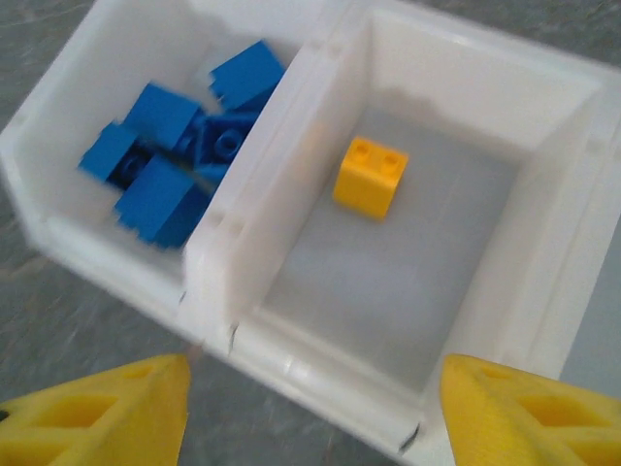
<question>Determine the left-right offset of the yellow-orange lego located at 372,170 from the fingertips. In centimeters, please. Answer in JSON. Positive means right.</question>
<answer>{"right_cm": 3.0}</answer>
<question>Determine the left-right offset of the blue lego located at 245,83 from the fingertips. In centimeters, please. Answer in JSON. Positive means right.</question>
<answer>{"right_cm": -4.1}</answer>
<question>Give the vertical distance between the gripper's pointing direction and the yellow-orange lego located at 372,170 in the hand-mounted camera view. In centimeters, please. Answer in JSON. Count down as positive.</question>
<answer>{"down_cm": -1.4}</answer>
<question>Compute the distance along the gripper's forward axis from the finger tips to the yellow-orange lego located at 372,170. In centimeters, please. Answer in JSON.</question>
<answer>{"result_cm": 12.3}</answer>
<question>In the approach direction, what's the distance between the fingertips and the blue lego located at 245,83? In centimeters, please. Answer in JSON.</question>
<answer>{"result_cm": 16.5}</answer>
